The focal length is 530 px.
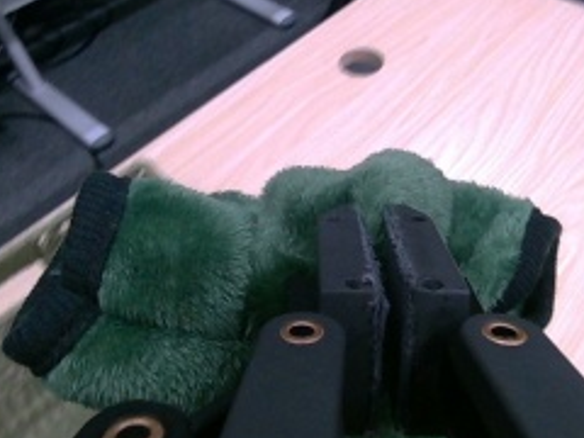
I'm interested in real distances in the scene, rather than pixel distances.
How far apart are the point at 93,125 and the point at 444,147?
4.069ft

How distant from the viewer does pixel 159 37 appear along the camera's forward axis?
5.896ft

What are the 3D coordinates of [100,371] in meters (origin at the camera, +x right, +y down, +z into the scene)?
(-0.041, 0.033, 0.116)

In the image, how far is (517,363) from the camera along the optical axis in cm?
6.5

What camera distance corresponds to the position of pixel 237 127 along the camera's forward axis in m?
0.538

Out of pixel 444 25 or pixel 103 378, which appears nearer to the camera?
pixel 103 378

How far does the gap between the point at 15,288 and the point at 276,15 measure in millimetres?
1507

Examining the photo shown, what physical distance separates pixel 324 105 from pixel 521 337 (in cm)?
49.3

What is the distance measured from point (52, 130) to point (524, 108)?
4.714 feet

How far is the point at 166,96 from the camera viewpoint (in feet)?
5.286

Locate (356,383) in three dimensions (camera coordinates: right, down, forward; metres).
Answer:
(0.010, 0.026, 0.082)

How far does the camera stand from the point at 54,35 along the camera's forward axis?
6.034 ft

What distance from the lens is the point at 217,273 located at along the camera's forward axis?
4.75 inches

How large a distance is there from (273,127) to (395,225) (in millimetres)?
442

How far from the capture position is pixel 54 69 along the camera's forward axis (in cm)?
175.4

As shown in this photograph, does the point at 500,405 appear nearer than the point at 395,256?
Yes

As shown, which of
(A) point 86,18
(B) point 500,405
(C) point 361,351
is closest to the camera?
(B) point 500,405

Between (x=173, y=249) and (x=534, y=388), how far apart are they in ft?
0.281

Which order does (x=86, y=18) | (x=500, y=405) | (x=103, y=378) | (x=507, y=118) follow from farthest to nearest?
(x=86, y=18)
(x=507, y=118)
(x=103, y=378)
(x=500, y=405)

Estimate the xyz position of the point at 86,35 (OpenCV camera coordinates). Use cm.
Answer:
(-70.5, -63.3, 185.1)

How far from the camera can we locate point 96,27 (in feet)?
6.145

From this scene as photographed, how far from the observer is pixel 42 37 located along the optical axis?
6.032 feet

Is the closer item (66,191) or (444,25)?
(444,25)
